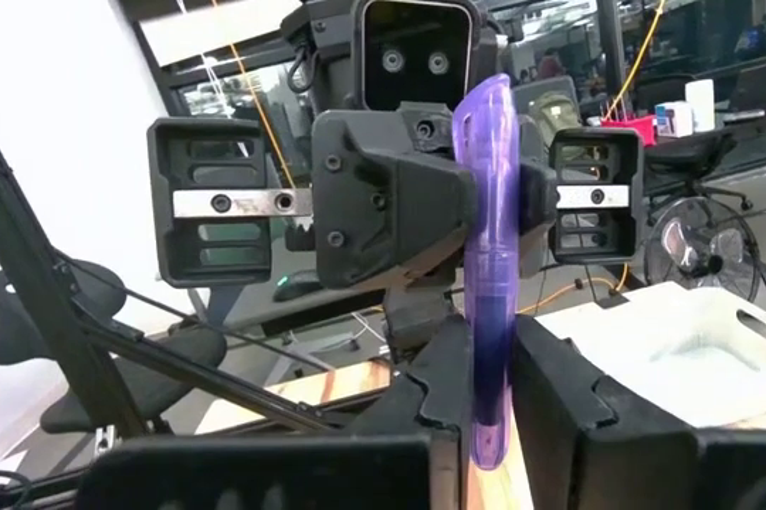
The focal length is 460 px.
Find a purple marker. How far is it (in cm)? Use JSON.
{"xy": [484, 213], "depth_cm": 9.4}
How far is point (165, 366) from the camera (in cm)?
50.6
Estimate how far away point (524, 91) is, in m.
3.406
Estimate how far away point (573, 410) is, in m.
0.063
